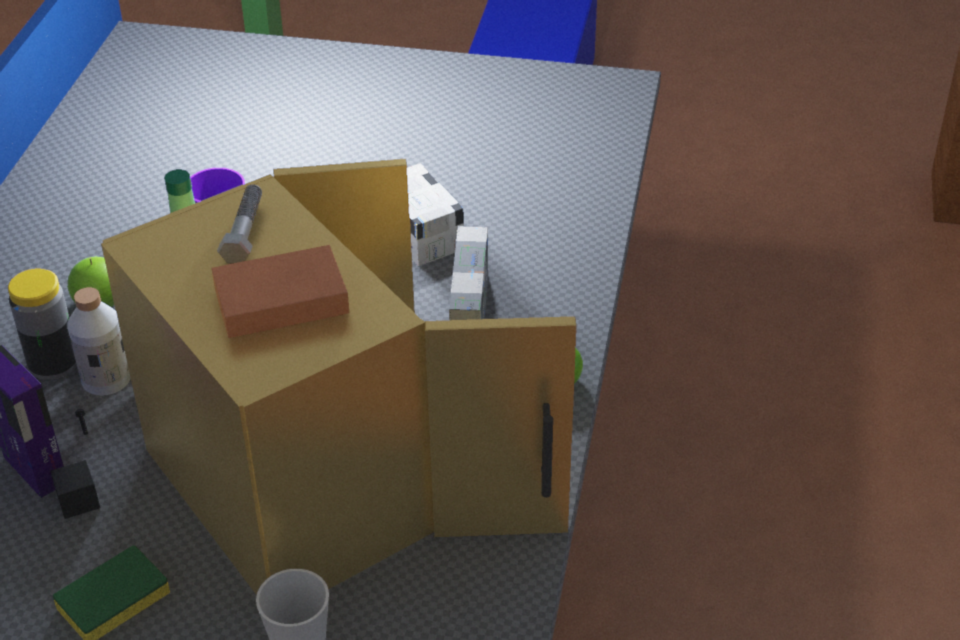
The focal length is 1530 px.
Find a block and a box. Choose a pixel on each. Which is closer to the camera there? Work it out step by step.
Block: at (75, 489), depth ≈ 176.4 cm
Box: at (280, 291), depth ≈ 154.7 cm
Compare the depths: 154.7 < 176.4
Closer to the camera: box
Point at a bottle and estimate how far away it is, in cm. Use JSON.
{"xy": [97, 344], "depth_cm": 188.6}
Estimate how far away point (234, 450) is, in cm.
153.9
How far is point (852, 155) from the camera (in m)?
3.459
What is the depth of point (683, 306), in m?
3.074
